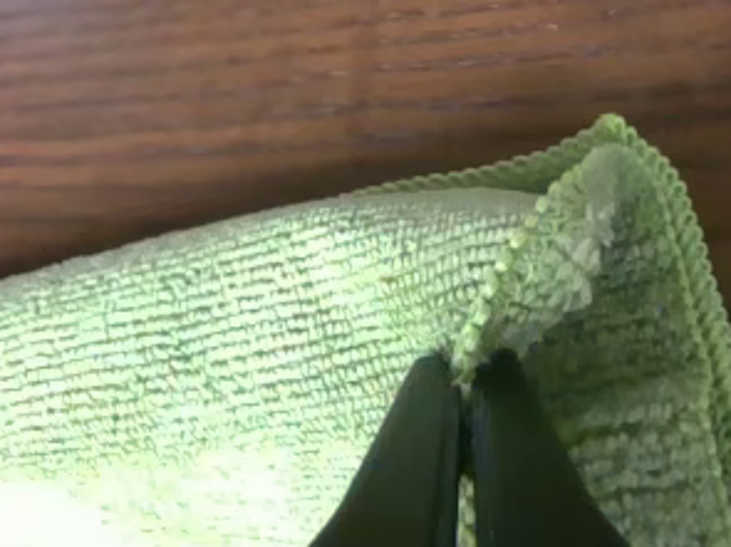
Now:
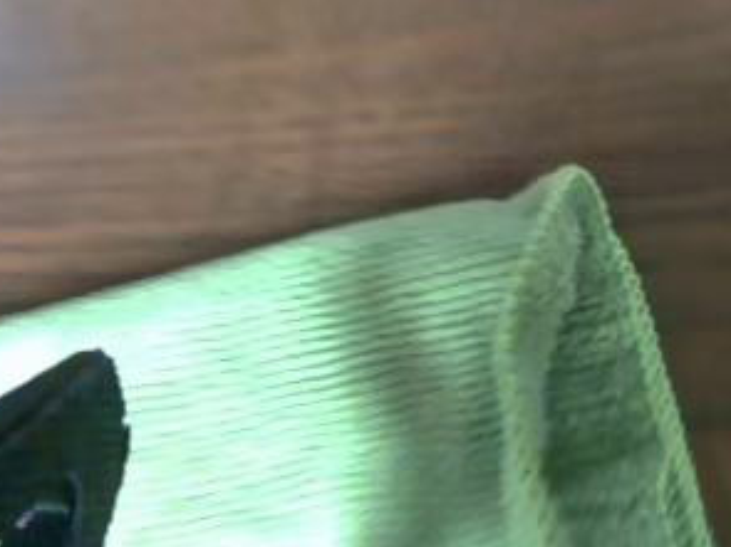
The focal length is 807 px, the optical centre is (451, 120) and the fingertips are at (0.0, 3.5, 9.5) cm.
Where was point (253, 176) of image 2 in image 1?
[295, 81]
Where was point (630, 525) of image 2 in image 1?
[671, 442]
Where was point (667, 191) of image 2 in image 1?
out of view
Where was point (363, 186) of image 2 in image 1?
[410, 88]
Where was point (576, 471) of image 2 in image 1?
[606, 389]
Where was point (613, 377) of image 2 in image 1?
[649, 297]
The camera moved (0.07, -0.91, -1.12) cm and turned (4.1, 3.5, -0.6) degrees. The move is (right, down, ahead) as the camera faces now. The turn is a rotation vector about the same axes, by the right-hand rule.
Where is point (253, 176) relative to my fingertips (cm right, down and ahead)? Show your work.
In image 1: (295, 81)
Lens distortion: small
Without the rotation = (295, 81) rotated by (-4.1, -3.5, 0.6) degrees = (243, 137)
Shift in y = 137 - 176 = -39 px
Pixels from centre = 137 - 120 = 17 px
Depth = (focal length * move down - pixels from centre * move ahead) / shift = (807 * (-0.91) - 17 * (-1.12)) / (-39) = (-734.37 - (-19.04)) / (-39) = -715.33 / (-39) = 18.3 cm
Right of the camera = (x - centre x) * depth / focal length = (253 - 451) * 18.3 / 807 = -4.5 cm
Down from the camera = (y - centre y) * depth / focal length = (176 - 120) * 18.3 / 807 = 1.3 cm
Offset = (right, down, depth) - fingertips = (-4.5, 1.3, 18.3) - (0.0, 3.5, 9.5) = (-4.5, -2.2, 8.8) cm
Would the fingertips close on that exact spot? no
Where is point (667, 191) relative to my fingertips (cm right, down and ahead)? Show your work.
In image 1: out of view, so can't triangulate
Depth ~ 14.7 cm
Right of the camera = (x - centre x) * depth / focal length = (667 - 451) * 14.7 / 807 = 3.9 cm
Down from the camera = (y - centre y) * depth / focal length = (191 - 120) * 14.7 / 807 = 1.3 cm
Offset = (right, down, depth) - fingertips = (3.9, 1.3, 14.7) - (0.0, 3.5, 9.5) = (3.9, -2.2, 5.2) cm
Would the fingertips close on that exact spot? no
